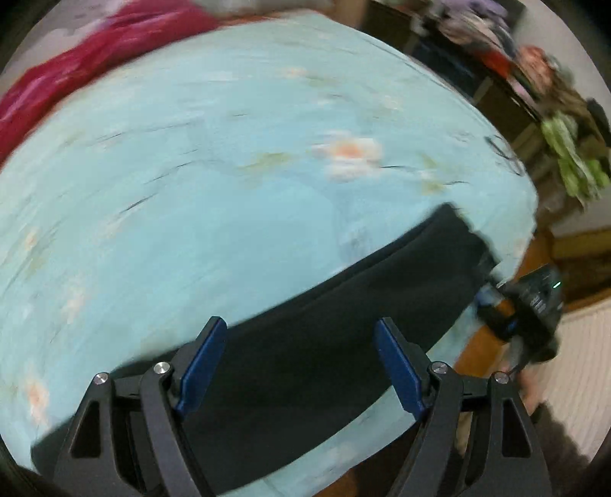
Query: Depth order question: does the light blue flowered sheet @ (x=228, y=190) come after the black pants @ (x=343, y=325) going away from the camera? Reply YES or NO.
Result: YES
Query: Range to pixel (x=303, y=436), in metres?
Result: 0.166
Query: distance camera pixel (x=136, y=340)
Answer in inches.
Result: 7.1
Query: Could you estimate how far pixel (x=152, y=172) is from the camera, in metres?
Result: 0.245
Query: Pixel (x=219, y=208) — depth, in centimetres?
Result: 23.8
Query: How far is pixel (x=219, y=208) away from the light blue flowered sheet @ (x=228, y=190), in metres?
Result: 0.025
